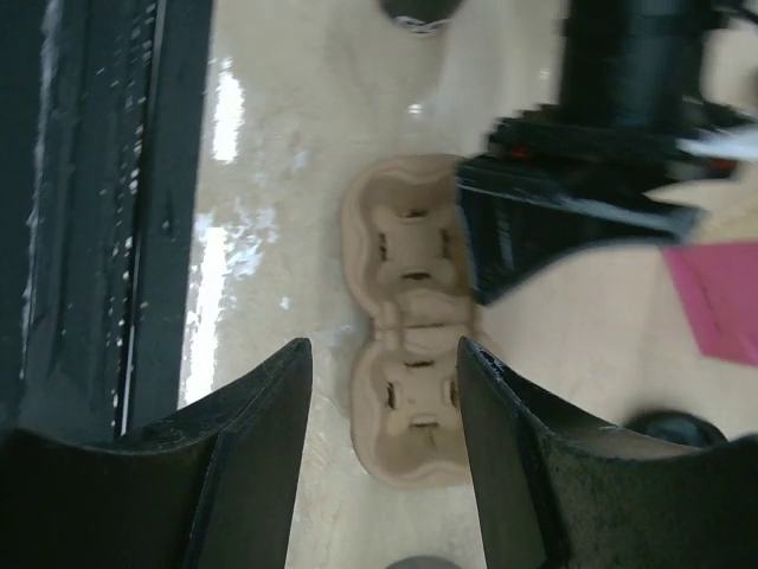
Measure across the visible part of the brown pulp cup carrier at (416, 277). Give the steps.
Actual size: about 21.1 cm
Edge pixels: (410, 155), (427, 486)
Size in pixels = sqrt((427 - 410)^2 + (486 - 155)^2) = 331 px
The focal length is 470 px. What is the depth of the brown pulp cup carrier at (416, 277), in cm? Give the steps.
Depth = focal length * actual size / size in pixels = 470 * 21.1 / 331 = 30.0 cm
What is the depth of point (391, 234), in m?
0.331
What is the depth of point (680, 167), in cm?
17.3
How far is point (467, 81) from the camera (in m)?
0.370
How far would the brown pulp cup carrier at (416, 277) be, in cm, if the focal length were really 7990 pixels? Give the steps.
Depth = focal length * actual size / size in pixels = 7990 * 21.1 / 331 = 509.3 cm
